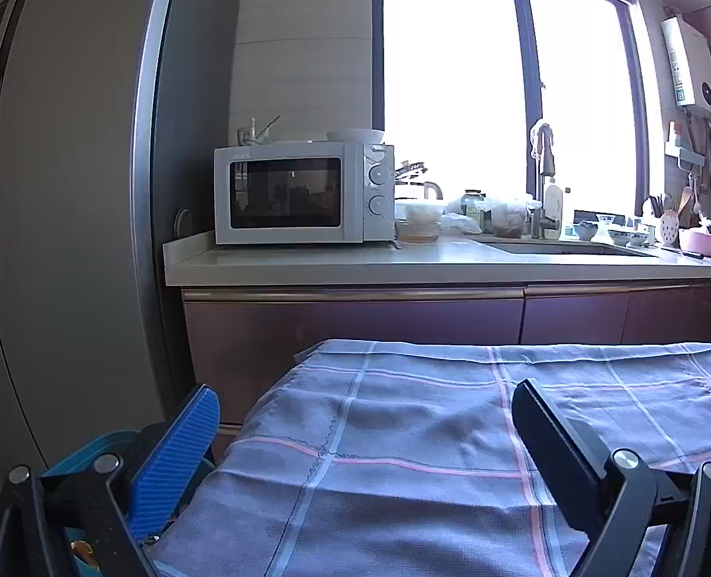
Distance of the surface at 518,50 from the lens in centimetres?
Answer: 119.8 centimeters or so.
How far does the surface at 649,97 lie from the point of view of this shot in centimetres?
Answer: 121.7 centimeters from the camera.
What's the depth of the surface at 533,429 in this frame in centimetres?
Answer: I'd say 9.1 centimeters.
